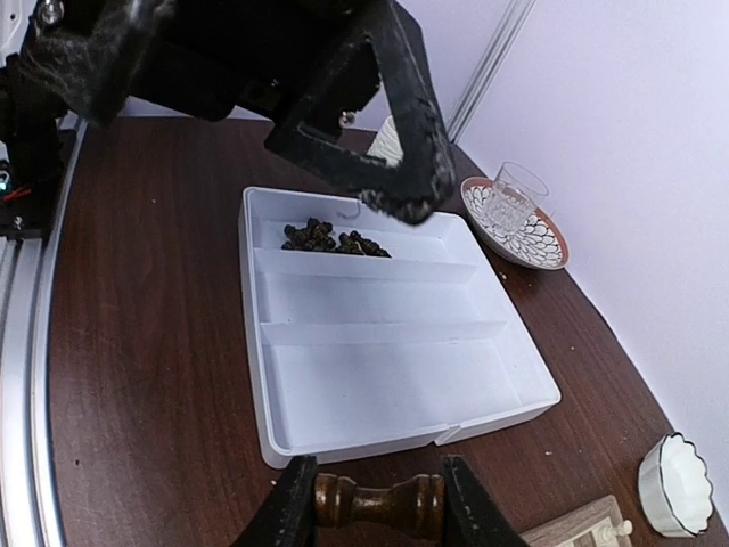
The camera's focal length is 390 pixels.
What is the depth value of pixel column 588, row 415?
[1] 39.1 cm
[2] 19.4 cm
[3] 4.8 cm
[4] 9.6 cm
[1]
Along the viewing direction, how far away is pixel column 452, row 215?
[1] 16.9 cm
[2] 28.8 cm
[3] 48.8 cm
[3]
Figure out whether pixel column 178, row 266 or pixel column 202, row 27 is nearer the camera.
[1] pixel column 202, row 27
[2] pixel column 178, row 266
[1]
